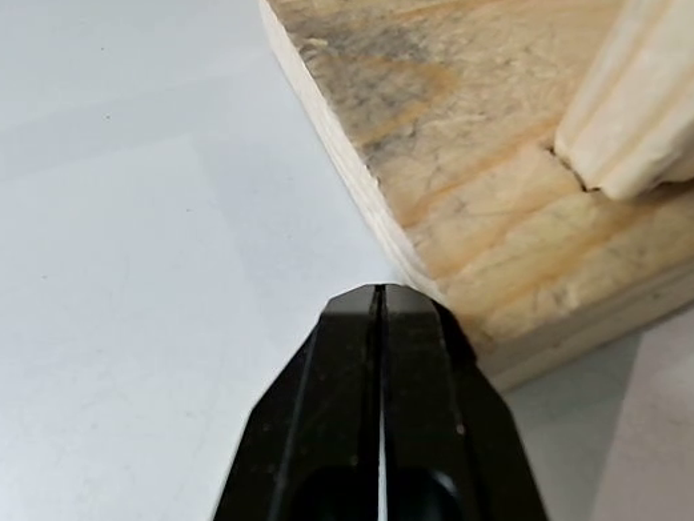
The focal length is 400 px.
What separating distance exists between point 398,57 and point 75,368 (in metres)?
0.127

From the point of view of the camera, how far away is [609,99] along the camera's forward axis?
0.258 ft

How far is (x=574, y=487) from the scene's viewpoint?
87 mm

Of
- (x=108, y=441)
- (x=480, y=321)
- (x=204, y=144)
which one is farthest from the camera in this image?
(x=204, y=144)

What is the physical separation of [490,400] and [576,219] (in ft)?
0.153

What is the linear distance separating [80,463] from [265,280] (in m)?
0.063

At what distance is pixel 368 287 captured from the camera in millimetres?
86

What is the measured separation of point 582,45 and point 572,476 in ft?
0.380

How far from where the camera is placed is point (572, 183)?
0.088m

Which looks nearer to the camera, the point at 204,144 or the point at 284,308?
the point at 284,308

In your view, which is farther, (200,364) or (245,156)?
(245,156)

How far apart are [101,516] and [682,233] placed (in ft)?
0.465

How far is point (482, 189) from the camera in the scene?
91 mm

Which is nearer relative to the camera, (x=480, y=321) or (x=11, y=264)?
(x=480, y=321)

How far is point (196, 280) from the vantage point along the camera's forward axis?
0.412 ft

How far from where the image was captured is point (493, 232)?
0.085 meters

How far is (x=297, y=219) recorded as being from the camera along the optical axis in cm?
13.3

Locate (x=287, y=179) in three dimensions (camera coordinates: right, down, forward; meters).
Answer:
(-0.021, -0.028, 0.142)

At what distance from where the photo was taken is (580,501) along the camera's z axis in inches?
3.37

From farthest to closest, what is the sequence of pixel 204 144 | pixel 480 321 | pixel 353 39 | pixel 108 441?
pixel 204 144 > pixel 353 39 > pixel 108 441 > pixel 480 321

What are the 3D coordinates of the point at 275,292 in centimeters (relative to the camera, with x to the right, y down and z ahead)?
(-2.1, 1.0, 12.1)

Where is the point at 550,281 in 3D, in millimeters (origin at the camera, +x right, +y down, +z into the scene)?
(41, 4, 78)

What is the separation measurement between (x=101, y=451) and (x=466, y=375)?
9.4cm
